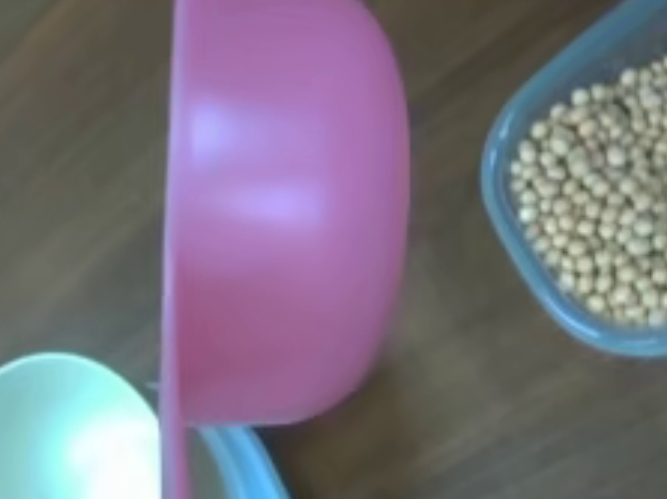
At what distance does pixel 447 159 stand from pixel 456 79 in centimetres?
3.9

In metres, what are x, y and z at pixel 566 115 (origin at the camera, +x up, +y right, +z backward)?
(0.049, 0.085, -0.383)

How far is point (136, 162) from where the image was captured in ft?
1.856

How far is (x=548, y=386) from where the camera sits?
1.408 ft

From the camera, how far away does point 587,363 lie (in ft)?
1.391

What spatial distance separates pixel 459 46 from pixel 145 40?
0.652ft

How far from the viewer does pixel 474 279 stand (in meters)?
0.455

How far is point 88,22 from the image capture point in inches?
23.85

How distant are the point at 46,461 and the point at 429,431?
19.7 centimetres

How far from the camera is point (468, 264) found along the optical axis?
0.458m

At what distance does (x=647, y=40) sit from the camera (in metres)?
0.380

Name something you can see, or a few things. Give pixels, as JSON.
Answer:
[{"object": "pink scoop", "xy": [294, 177]}]

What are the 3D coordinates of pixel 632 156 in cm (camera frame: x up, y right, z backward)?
(3.2, 10.7, -37.3)

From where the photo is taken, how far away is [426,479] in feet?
1.464
